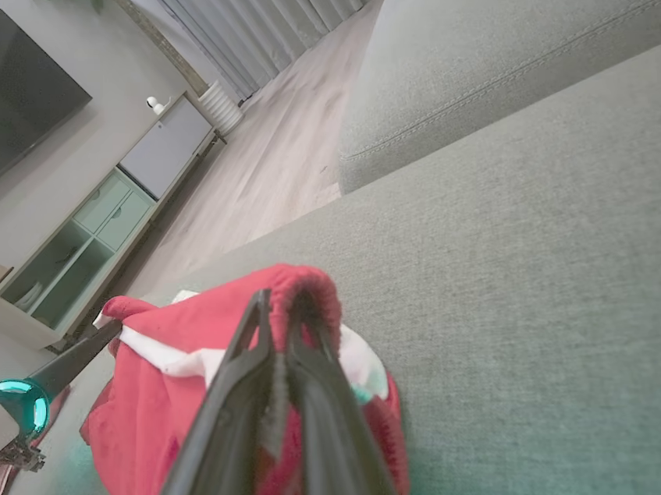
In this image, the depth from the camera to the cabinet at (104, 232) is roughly 2.011 m.
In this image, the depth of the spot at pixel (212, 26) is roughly 3.546 m.
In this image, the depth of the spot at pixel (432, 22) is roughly 0.530 m.
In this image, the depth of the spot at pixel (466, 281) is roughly 0.176 m.
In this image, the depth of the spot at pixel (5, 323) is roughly 1.644 m.
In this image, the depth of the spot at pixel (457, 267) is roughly 0.185 m.
